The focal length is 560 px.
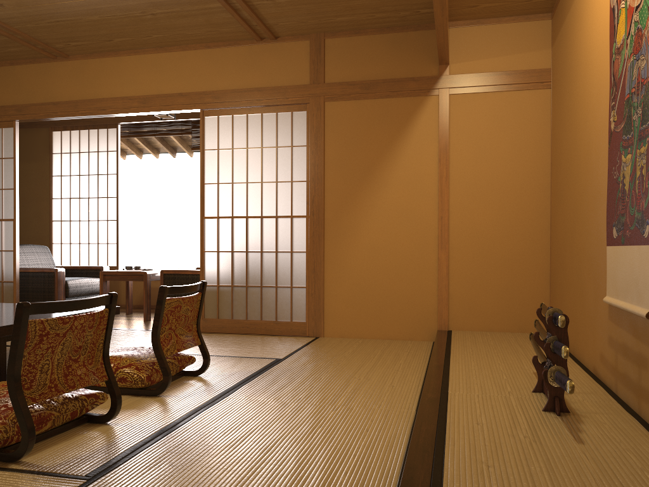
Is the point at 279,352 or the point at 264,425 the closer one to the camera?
the point at 264,425

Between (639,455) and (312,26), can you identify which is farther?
(312,26)

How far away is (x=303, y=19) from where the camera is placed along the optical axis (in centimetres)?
435

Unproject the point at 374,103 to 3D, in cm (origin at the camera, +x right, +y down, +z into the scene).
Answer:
(40, -122, 453)

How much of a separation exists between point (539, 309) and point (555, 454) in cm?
87

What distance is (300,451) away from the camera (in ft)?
6.60

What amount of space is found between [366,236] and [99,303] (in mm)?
2653

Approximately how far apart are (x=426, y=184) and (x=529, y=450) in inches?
115

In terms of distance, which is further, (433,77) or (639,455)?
(433,77)

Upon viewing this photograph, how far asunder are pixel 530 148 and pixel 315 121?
5.58 ft

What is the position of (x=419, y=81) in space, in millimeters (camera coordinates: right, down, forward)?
(751, -1364, 4425)

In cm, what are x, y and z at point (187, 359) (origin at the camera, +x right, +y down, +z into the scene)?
(-78, 60, 320)

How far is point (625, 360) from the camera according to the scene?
7.67ft

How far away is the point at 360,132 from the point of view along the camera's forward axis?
4.56m

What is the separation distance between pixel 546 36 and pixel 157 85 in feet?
10.6

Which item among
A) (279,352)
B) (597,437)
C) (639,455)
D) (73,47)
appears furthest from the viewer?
(73,47)

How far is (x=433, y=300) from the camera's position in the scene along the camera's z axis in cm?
443

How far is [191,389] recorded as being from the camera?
2913 mm

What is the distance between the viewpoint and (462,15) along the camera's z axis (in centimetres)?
426

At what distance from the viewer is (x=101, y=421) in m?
2.32

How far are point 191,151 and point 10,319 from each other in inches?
234

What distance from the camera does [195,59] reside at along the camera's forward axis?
16.0 ft

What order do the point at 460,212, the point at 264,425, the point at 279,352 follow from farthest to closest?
the point at 460,212, the point at 279,352, the point at 264,425
